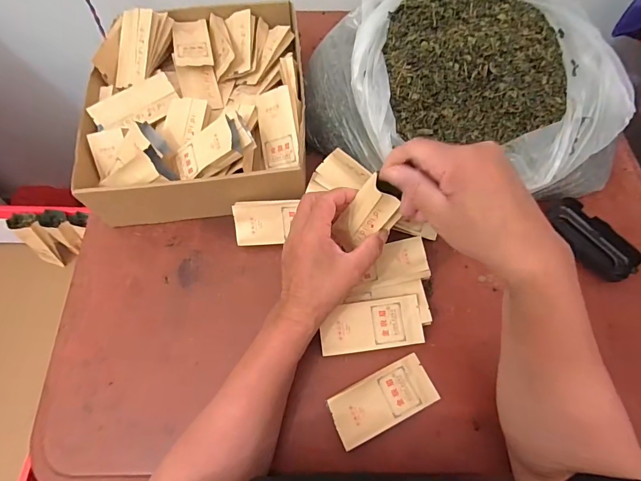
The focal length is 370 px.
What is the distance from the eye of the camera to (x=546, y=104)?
390 mm

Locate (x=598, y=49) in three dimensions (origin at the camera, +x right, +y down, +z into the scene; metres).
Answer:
(0.300, -0.206, 0.401)

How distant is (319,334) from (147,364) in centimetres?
20.3

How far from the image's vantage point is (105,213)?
1.578 ft

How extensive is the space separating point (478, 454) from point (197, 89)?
0.553m

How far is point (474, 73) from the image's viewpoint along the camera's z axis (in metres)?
0.390

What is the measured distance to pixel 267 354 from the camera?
34.4 cm

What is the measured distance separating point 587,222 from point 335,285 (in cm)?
33.3

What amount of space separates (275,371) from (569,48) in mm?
480

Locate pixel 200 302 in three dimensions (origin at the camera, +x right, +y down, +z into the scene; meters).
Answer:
(-0.143, 0.074, 0.445)

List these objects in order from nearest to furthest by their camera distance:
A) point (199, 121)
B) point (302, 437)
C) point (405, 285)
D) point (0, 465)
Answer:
point (302, 437), point (405, 285), point (199, 121), point (0, 465)

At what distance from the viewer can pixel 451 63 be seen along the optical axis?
1.291 ft

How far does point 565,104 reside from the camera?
39.7 cm

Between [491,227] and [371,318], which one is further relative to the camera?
[371,318]

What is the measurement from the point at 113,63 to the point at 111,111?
9.1cm

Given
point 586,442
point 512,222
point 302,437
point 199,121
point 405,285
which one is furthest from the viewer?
point 199,121

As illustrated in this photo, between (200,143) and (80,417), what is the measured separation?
0.328 m

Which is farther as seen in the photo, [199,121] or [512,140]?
[199,121]

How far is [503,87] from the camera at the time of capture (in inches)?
15.26

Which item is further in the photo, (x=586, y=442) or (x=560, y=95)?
(x=560, y=95)

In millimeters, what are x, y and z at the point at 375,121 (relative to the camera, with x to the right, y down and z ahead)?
(57, -124, 385)

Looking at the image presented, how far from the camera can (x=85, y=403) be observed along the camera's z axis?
1.329 feet

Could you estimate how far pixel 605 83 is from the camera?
0.383 metres
